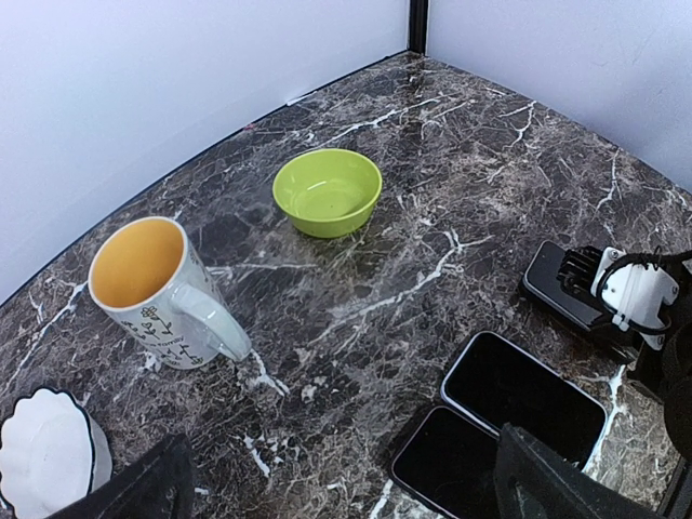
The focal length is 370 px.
Q1. With the camera held level facing south, which way from centre lies the phone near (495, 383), east or west? Answer in JSON.
A1. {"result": "west"}

Q2. If the phone rolls and bumps the white mug, does the white mug get pushed left or right as the camera sees it? Answer in JSON.
A2. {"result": "left"}

Q3. To centre the white mug in the photo, should the white mug be slid right or left, as seen from the camera? Answer in JSON.
A3. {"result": "right"}

Q4. Which half of the photo should I crop off to keep the part of the small white fluted dish near (56, 460), right or left? Answer in JSON.
A4. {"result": "right"}

Q5. Sharing only one half of the picture, left or right, which half would mostly leave out the small white fluted dish near (56, 460)? Answer in JSON.
A5. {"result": "right"}

